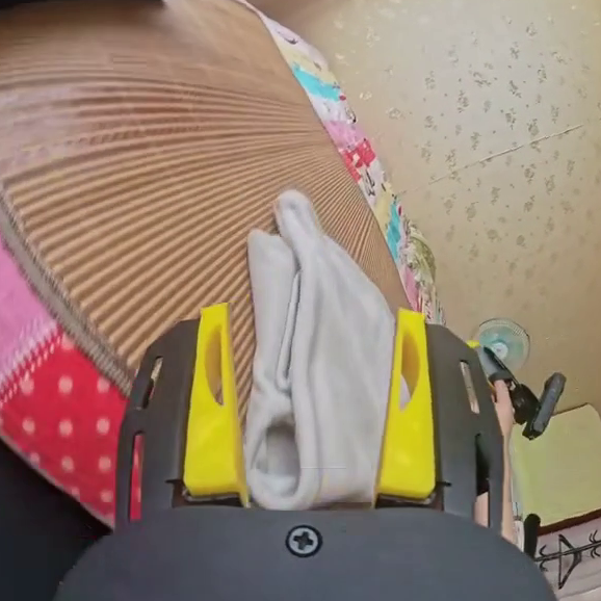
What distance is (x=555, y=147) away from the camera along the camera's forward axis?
1169mm

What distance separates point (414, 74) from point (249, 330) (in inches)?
69.69

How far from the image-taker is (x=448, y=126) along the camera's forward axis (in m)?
1.367

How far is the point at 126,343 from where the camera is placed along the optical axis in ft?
0.549

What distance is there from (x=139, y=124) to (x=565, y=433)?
322.1 centimetres

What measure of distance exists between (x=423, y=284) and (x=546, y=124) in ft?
4.104

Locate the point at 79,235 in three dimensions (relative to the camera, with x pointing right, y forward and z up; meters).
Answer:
(-0.145, 0.159, 0.043)

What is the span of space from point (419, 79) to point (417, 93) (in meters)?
0.083

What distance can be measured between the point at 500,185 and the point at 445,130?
460 millimetres

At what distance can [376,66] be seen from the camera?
1.318m

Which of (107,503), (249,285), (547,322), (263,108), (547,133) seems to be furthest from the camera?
(547,322)

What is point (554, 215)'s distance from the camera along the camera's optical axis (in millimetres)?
1351

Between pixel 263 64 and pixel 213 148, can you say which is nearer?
pixel 213 148

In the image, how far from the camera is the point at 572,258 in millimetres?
1409

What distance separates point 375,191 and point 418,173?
61.7cm

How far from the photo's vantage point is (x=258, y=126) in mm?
442

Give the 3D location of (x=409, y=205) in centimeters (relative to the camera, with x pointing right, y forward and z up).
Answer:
(65.5, 166.3, 58.4)

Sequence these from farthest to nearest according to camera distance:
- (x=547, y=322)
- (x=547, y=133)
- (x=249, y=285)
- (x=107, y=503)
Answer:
(x=547, y=322) → (x=547, y=133) → (x=249, y=285) → (x=107, y=503)

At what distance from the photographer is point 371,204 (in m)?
1.019

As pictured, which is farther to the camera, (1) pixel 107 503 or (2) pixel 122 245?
(2) pixel 122 245

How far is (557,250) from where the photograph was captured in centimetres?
143.2

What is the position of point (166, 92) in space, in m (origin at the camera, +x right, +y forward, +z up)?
(-0.155, 0.268, 0.237)
